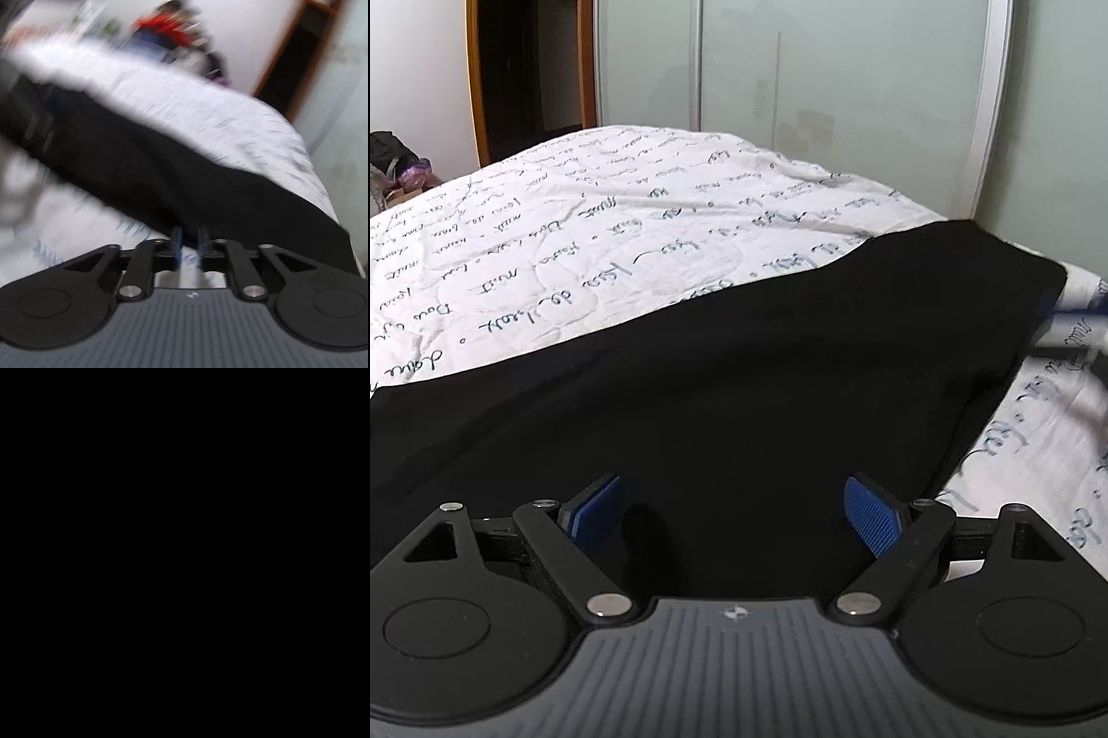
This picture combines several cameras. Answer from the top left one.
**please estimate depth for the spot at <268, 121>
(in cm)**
approximately 53.3 centimeters

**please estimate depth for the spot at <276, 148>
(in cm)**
approximately 37.5 centimeters

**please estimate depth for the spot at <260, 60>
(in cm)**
approximately 217.2 centimeters

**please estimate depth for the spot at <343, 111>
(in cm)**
approximately 78.1 centimeters

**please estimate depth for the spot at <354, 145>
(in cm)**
approximately 61.3 centimeters

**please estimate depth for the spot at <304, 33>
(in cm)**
approximately 187.6 centimeters

